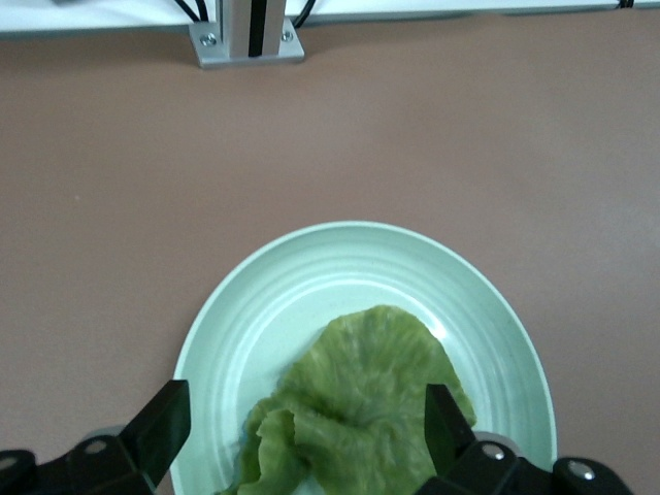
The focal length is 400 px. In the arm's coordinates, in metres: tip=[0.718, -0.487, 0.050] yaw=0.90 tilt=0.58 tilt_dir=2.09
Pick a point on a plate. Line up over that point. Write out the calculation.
Plate: at (324, 272)
Spot straight below the gripper: (297, 408)
Offset right in the picture ≈ 0.017 m
Offset up in the picture ≈ 0.076 m
Picture right, in the arm's axes = (cos(yaw), sin(yaw)) = (cos(0.90), sin(0.90)) = (0.622, 0.783)
Picture up, in the arm's axes = (-sin(yaw), cos(yaw)) = (-0.783, 0.622)
Move = offset right × picture right + offset up × picture up = 0.017 × (0.622, 0.783) + 0.076 × (-0.783, 0.622) = (-0.049, 0.061) m
Goal = tip + move = (0.718, -0.487) + (-0.049, 0.061) = (0.669, -0.426) m
Distance to move = √((-0.049)² + 0.061²) = 0.078 m
Lined up before moving (within 0.02 m)? 0.078 ≥ 0.02, so no
